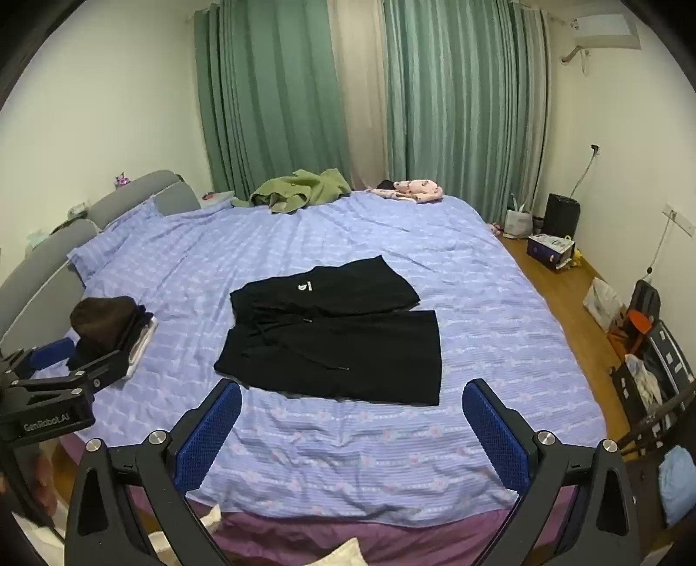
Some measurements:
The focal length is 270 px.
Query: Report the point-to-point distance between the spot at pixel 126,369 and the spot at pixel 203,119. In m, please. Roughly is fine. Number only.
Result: 2.5
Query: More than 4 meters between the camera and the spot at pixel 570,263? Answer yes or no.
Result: no
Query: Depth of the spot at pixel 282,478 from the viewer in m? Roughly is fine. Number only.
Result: 0.4
